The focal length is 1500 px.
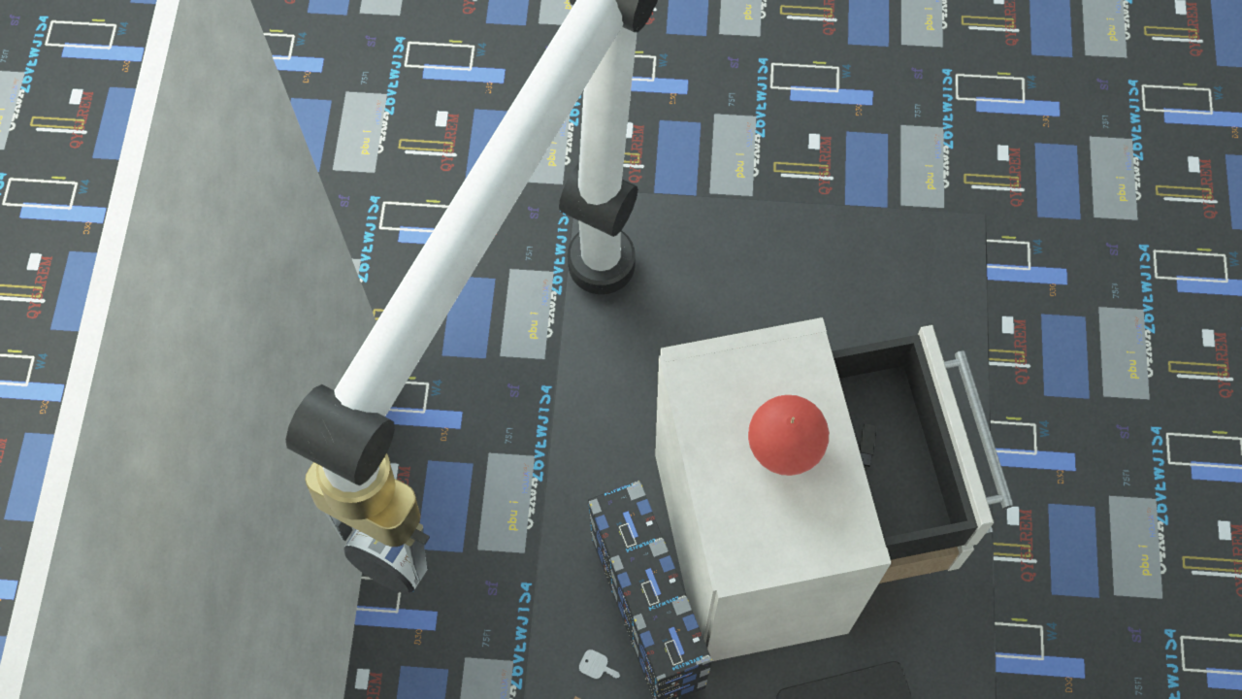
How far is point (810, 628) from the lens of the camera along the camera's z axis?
5.282 feet

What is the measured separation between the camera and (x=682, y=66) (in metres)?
2.761

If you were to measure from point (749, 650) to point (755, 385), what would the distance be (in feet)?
1.155

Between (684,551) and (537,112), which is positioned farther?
(684,551)

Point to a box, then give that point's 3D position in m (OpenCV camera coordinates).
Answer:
(648, 593), at (0.028, 0.251, 1.537)

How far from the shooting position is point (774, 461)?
1386mm

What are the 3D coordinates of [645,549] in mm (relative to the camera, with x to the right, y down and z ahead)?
(26, 207, 1556)

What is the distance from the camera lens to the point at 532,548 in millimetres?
2408

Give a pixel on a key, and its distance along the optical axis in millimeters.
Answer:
(596, 665), 1665 millimeters

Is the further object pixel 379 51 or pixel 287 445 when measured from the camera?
pixel 379 51

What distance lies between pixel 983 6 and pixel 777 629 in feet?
5.346

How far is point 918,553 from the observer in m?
1.498

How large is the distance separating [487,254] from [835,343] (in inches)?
37.41

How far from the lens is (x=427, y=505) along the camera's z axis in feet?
7.996

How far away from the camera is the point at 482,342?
254.9 cm

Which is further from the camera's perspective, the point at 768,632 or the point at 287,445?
the point at 768,632

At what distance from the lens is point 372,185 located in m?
2.669

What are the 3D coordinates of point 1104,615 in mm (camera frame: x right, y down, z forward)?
(762, 419, 2357)

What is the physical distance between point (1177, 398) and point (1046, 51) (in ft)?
2.300
